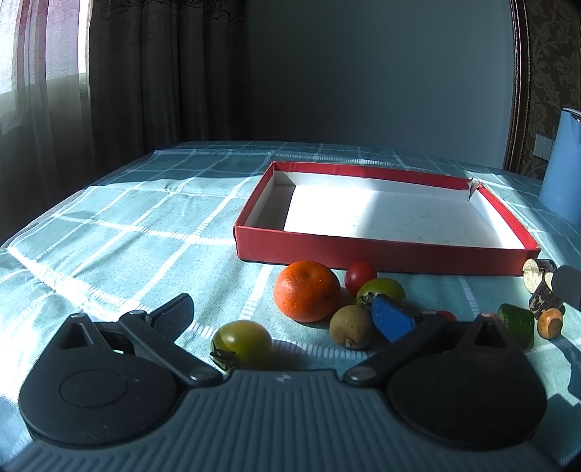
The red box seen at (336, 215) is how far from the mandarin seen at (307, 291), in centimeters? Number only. 16.0
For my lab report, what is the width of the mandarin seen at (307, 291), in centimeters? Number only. 4.4
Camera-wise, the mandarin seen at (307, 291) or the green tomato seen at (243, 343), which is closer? green tomato
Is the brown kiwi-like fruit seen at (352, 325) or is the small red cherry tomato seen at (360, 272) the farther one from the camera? small red cherry tomato
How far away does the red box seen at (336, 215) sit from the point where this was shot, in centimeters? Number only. 30.9
